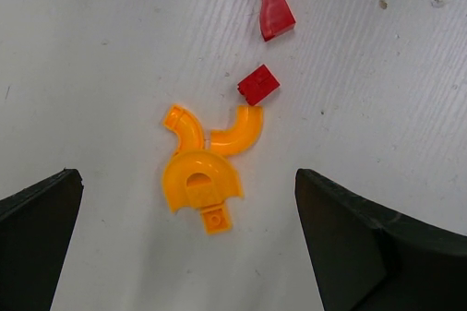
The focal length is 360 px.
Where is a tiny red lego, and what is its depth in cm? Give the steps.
Location: (261, 82)
Opposite edges: (244, 96), (271, 75)
Apparent size = √((271 - 244)² + (96 - 75)²) = 34 px
True size ≈ 2.0 cm
Depth = focal length · true size / apparent size = 360 · 2.0 / 34 = 21.2 cm
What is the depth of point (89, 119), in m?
0.25
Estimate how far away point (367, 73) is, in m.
0.21
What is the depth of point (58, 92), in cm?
24.9
